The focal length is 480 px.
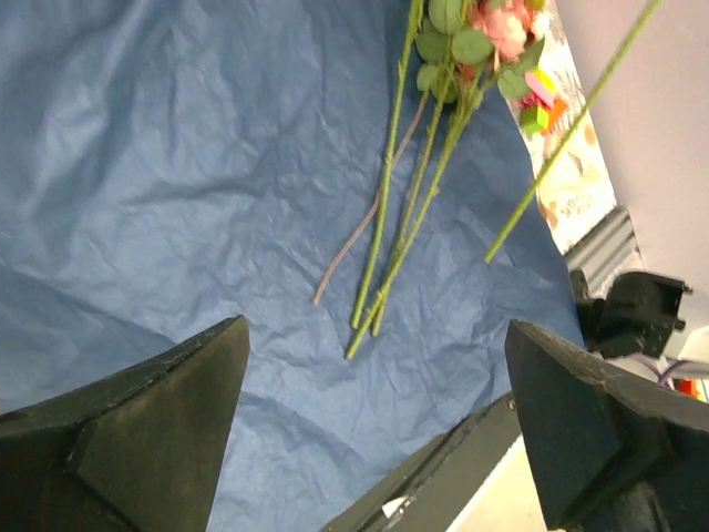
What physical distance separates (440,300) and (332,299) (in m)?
0.127

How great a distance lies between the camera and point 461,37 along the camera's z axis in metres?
0.479

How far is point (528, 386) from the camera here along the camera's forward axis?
0.122 meters

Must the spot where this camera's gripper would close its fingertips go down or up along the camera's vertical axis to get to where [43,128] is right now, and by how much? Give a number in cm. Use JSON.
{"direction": "up", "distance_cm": 9.2}

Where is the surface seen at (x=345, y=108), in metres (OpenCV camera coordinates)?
(-0.008, -0.141, 0.428)

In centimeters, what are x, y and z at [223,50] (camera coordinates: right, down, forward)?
(-9.3, -15.3, 34.4)

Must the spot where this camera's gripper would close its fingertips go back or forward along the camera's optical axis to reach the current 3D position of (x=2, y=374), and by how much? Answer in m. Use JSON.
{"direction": "forward", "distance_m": 0.097}

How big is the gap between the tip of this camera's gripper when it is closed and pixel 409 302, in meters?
0.304

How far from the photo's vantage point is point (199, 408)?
0.112m

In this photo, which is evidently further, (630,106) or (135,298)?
(630,106)

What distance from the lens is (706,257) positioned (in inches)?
28.19

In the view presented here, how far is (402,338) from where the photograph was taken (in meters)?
0.440

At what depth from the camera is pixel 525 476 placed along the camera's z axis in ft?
1.731

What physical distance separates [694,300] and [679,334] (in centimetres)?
4.0

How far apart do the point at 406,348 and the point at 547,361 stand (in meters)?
0.338

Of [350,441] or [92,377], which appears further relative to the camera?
[350,441]

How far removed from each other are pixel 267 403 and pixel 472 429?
235 mm

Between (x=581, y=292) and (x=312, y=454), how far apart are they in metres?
0.436

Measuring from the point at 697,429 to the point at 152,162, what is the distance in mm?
327

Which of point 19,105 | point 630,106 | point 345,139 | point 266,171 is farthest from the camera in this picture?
point 630,106

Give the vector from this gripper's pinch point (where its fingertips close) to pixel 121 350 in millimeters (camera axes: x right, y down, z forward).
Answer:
(-150, 32, 150)

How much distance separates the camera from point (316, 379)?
1.257 feet

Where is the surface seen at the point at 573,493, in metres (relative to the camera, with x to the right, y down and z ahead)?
(0.045, 0.047, 0.094)

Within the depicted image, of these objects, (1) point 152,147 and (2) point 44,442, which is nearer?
(2) point 44,442

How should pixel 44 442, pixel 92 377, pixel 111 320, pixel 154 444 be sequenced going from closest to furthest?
pixel 44 442, pixel 154 444, pixel 92 377, pixel 111 320

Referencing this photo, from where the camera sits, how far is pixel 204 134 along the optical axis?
34.2cm

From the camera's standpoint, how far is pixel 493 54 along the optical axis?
1.623 ft
